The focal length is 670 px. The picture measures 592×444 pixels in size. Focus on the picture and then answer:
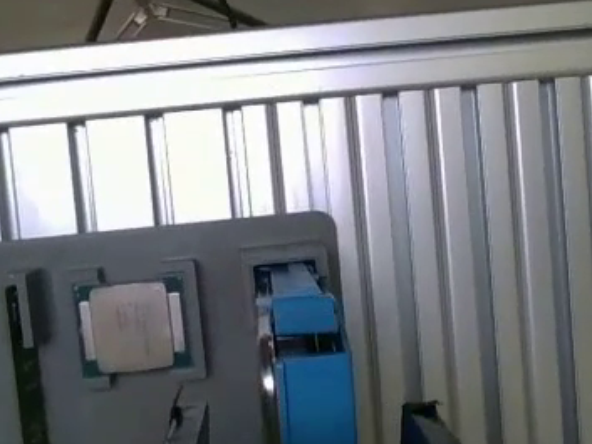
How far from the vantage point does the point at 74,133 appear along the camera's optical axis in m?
0.34

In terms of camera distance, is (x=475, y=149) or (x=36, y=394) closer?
(x=36, y=394)

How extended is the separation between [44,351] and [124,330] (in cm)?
4.3

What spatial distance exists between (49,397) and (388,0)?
980 mm

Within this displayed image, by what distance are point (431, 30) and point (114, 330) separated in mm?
223

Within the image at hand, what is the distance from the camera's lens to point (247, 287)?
1.097 ft

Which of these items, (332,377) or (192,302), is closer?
(332,377)

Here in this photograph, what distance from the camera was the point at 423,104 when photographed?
353 millimetres

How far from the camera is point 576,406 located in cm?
35.7

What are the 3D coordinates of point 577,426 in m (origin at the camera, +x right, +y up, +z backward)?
(0.148, -0.108, -0.357)

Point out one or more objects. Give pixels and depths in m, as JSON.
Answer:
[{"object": "disk", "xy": [309, 337], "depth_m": 0.204}]

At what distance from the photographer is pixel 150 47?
34.1cm

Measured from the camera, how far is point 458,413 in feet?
1.16

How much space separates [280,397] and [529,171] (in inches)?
8.85

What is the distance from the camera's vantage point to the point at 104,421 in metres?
0.32

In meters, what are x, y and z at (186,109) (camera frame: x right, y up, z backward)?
(-0.057, 0.059, -0.344)

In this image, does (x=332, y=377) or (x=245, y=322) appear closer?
(x=332, y=377)

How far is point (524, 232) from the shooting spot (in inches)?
14.05
